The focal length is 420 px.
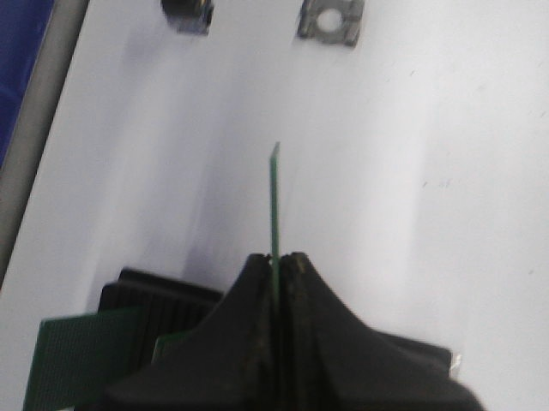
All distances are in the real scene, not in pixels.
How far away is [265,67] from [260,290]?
305mm

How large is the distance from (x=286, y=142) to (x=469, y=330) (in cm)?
19.8

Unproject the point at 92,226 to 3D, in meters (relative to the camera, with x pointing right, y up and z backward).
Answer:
(-0.161, -0.035, -0.373)

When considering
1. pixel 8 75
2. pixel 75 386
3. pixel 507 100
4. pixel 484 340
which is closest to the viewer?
pixel 75 386

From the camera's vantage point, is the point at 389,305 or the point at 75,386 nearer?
the point at 75,386

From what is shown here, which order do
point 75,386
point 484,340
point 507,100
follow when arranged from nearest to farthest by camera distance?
point 75,386 < point 484,340 < point 507,100

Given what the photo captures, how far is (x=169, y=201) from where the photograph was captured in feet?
1.20

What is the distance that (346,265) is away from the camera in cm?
32.8

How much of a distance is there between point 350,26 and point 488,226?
19.5 centimetres

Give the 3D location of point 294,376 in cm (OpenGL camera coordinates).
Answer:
(0.4, -3.8, -8.4)

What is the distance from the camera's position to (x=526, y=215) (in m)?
0.31

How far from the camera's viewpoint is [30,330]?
0.36m

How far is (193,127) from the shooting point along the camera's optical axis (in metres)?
0.38

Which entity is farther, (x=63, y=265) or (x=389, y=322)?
(x=63, y=265)

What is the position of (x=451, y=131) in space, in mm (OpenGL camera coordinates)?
(139, 44, -334)

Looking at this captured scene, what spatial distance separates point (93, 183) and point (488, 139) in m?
0.34

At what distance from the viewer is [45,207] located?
15.14 inches

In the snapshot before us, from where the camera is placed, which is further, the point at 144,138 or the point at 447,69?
the point at 144,138

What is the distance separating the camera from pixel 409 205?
329mm

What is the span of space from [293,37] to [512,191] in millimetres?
219

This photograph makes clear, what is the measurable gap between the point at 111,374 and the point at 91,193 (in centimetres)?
15.7

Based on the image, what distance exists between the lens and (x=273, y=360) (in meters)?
0.09

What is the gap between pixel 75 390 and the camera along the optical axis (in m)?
0.28
